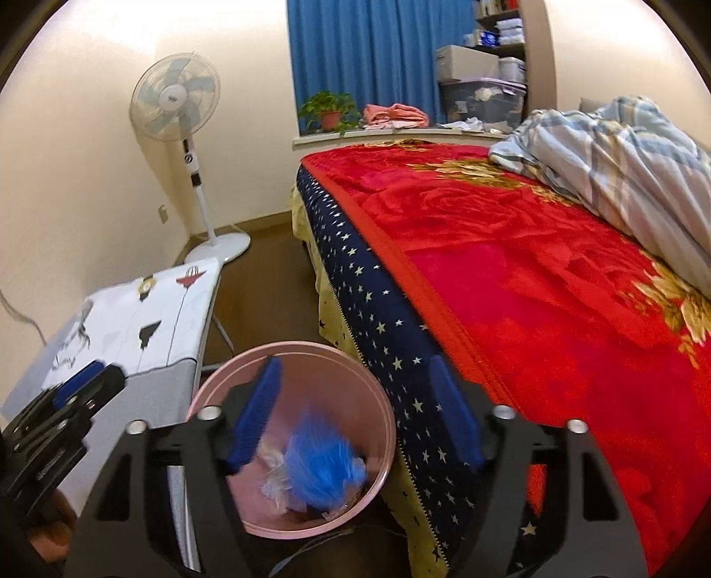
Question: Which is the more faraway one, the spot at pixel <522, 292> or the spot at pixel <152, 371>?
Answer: Between the spot at pixel <152, 371> and the spot at pixel <522, 292>, the one that lies farther from the camera is the spot at pixel <152, 371>.

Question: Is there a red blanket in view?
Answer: Yes

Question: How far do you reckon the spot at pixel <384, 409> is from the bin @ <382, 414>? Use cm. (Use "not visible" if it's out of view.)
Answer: The distance from the spot at pixel <384, 409> to the bin @ <382, 414> is 0.8 centimetres.

